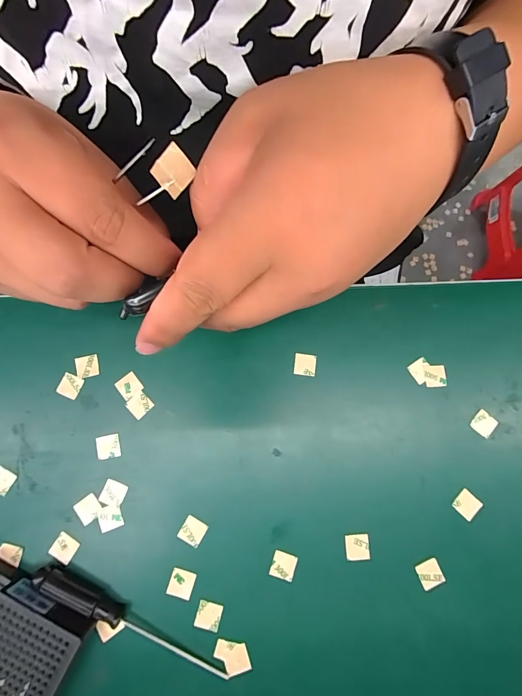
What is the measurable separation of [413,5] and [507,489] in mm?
284

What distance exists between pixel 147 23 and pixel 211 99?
4.3 cm

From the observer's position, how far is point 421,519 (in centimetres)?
23.4

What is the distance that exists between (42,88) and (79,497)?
243 millimetres

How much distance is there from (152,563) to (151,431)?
8.4 centimetres

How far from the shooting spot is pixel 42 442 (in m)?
0.237

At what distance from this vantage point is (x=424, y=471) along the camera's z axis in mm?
239

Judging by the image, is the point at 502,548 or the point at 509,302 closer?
the point at 502,548

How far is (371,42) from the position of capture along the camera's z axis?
0.159 m

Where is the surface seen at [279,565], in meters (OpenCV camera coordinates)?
(0.012, 0.143, 0.226)

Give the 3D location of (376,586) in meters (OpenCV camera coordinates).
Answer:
(0.076, 0.156, 0.226)

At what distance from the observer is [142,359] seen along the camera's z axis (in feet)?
0.814

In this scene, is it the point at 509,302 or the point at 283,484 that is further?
the point at 509,302

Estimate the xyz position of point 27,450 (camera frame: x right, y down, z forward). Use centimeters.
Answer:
(-16.0, 7.0, 23.6)

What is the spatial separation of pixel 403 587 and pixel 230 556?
0.381 ft

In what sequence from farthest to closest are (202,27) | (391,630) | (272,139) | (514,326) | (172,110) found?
(514,326) → (391,630) → (172,110) → (202,27) → (272,139)

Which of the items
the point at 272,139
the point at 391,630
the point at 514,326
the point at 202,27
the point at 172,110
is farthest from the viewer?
the point at 514,326

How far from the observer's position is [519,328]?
0.852 feet

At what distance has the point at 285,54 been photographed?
0.529ft

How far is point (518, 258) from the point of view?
2.866ft

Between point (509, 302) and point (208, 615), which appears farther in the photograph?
point (509, 302)

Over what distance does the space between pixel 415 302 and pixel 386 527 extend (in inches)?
6.43

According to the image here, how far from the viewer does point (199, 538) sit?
228mm
